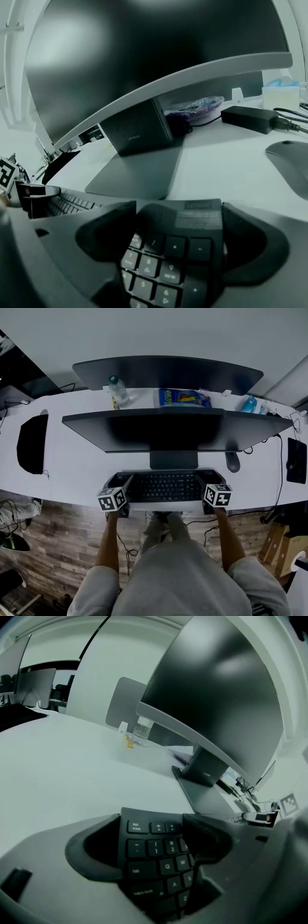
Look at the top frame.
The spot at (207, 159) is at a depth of 168 millimeters.
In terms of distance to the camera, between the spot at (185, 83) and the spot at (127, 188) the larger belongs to the spot at (127, 188).
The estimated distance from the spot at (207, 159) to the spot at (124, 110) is 185 millimeters.
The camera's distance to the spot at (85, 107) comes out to 161 millimeters.
